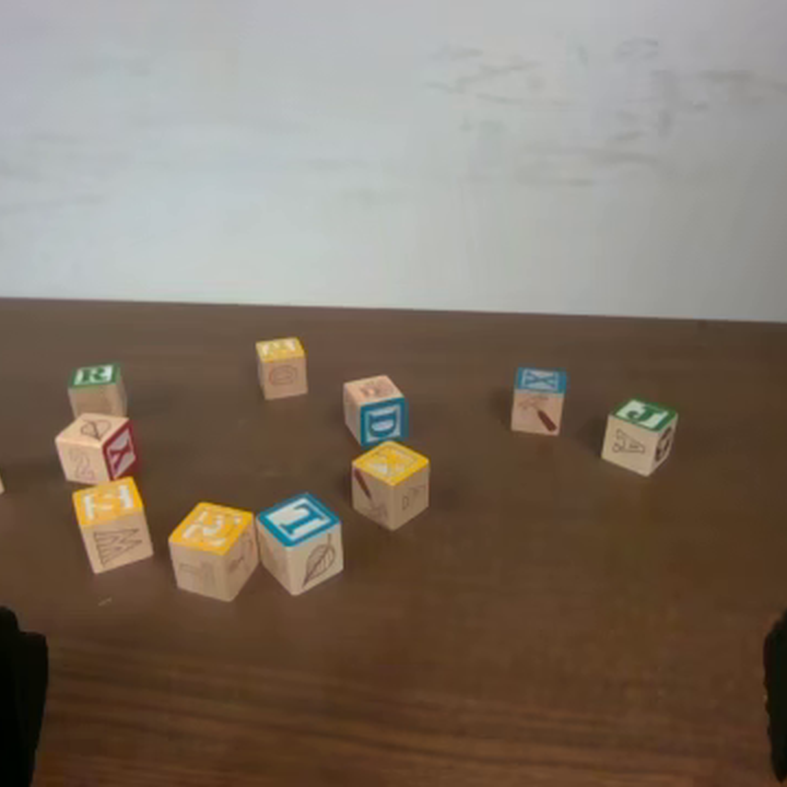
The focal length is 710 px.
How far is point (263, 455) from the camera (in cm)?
44.3
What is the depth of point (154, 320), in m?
0.63
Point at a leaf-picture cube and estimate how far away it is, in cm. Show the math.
Location: (99, 457)
Edge pixels: (59, 457), (131, 439)
Apparent size = √((131 − 59)² + (457 − 439)²) = 74 px
Actual size ≈ 4.2 cm
Distance = focal length × actual size / apparent size = 710 × 4.2 / 74 = 40.3 cm
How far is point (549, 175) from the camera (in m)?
0.57
